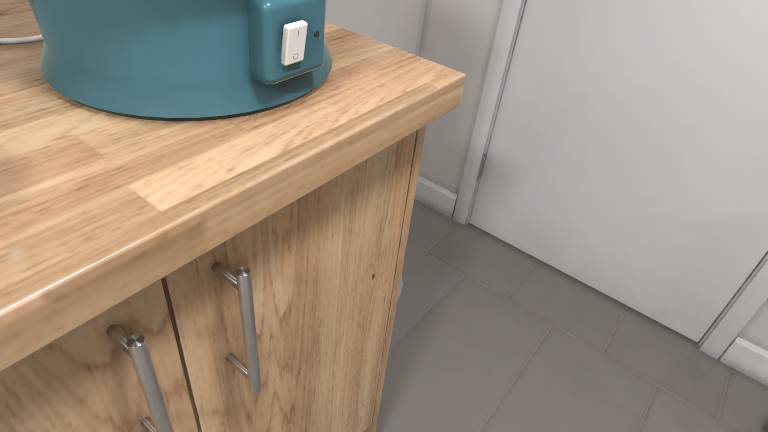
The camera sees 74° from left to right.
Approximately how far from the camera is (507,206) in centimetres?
169.5

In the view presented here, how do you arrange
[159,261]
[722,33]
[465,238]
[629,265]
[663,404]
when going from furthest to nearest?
[465,238], [629,265], [663,404], [722,33], [159,261]

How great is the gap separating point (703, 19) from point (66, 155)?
127.5cm

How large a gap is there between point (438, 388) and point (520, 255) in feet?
2.04

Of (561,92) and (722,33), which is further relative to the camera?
(561,92)

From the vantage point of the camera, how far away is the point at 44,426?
37.1 centimetres

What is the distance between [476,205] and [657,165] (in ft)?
1.96

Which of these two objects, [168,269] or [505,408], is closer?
[168,269]

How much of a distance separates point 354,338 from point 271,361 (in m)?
0.19

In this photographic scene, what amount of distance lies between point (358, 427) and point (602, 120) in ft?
3.28

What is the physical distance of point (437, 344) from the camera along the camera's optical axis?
1.41 meters

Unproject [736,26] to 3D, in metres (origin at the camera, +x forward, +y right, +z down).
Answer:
(1.106, 0.763, -0.410)

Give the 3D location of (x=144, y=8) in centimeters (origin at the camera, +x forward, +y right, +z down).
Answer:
(37.3, -17.5, -15.2)

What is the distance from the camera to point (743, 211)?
1.26m

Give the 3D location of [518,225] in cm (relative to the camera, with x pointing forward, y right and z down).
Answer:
(170.2, 44.8, 3.2)

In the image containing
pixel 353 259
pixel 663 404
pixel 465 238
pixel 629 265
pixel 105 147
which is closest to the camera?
pixel 105 147

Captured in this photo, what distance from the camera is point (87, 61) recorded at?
1.344 feet

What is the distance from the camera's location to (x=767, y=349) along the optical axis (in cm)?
137.3

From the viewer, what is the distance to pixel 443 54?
5.202 feet

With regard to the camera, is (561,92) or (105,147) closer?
(105,147)

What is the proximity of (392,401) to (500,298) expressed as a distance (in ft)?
1.64

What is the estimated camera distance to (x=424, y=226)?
1.80 m

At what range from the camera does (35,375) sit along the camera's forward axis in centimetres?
34.5
